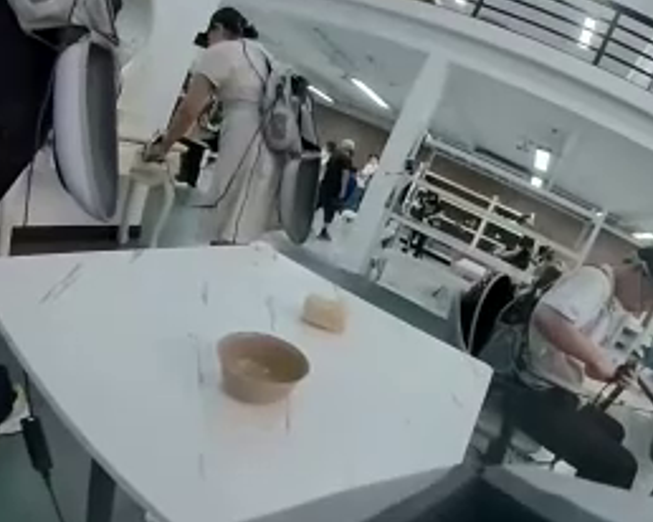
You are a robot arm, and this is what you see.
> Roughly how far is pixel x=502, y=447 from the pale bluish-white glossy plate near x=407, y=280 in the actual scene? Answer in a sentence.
This photo doesn't show any pale bluish-white glossy plate.
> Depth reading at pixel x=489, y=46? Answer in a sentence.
Pixel x=489, y=46 sits about 3.10 m away.
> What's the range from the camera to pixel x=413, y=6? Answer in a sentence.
The depth is 3.39 m.
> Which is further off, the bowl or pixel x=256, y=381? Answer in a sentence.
The bowl, it's more distant.
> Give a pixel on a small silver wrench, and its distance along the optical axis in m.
I can't answer that: there isn't a small silver wrench in the photo.
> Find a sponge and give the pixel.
x=325, y=312
